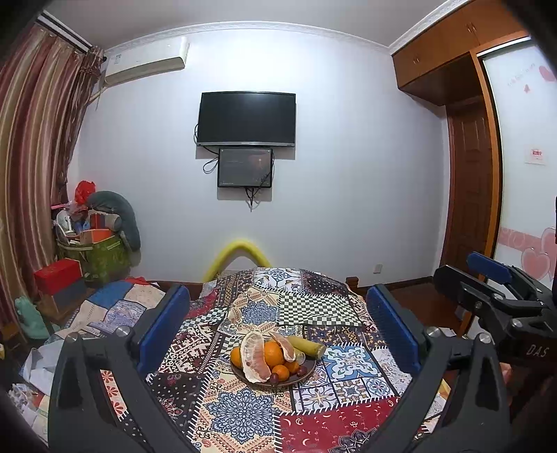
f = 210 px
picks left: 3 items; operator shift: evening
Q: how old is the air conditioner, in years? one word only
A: Unknown
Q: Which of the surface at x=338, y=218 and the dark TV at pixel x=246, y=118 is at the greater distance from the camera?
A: The surface at x=338, y=218.
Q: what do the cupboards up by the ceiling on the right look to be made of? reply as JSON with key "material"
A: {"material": "wood"}
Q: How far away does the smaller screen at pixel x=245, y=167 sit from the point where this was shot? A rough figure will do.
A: 5 ft.
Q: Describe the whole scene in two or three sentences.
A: A gripper with blue pads reaches toward a plate of fruit on a surface covered in patchwork-patterned cloth. Behind it is a white wall with two dark screens mounted one above the other and an air conditioner high on the left. Striped curtains and a pile of belongings are on the left, with a brown door and wooden cupboards on the right.
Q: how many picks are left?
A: There are 3 items left to pick.
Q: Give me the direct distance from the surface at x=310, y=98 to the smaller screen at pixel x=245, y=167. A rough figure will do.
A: 3 ft.
